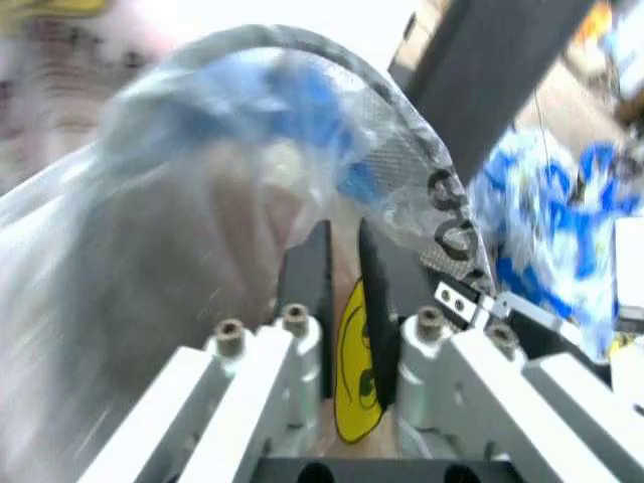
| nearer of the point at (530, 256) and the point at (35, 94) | point at (35, 94) |
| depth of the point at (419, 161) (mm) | 209 |
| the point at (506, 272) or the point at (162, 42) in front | point at (162, 42) |
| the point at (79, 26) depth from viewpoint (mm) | 264 |
